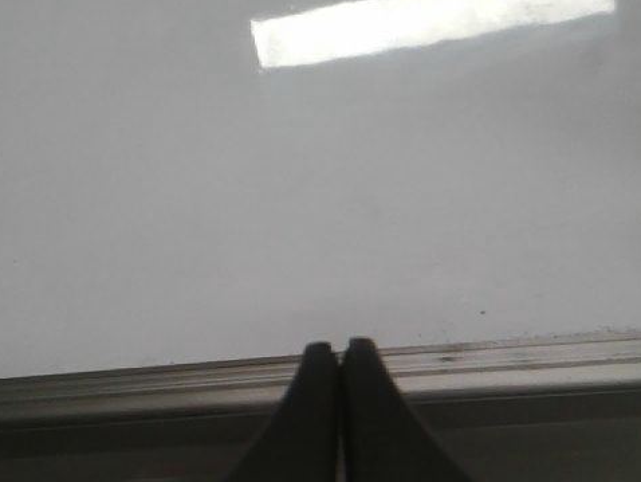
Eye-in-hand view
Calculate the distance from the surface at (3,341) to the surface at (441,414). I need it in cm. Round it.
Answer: 19
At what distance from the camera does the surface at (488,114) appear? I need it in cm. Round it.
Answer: 27
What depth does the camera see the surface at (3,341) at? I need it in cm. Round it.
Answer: 29
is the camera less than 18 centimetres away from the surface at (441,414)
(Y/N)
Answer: N
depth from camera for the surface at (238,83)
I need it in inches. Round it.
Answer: 12
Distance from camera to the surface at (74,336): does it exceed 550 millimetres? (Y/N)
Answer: N
